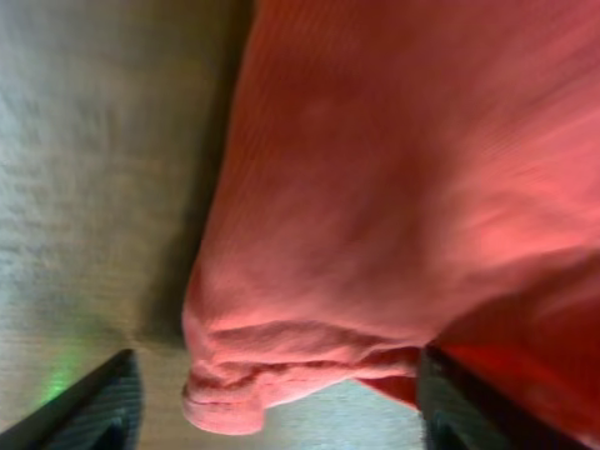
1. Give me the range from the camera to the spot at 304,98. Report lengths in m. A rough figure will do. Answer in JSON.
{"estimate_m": 0.05}
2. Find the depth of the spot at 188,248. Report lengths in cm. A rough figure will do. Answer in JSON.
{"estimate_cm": 7}
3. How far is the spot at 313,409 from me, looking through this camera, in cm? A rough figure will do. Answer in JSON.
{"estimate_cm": 13}
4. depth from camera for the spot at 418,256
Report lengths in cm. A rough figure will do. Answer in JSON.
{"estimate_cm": 7}
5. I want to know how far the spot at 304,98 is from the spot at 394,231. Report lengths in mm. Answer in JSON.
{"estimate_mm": 29}
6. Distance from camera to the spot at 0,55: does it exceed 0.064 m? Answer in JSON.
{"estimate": false}
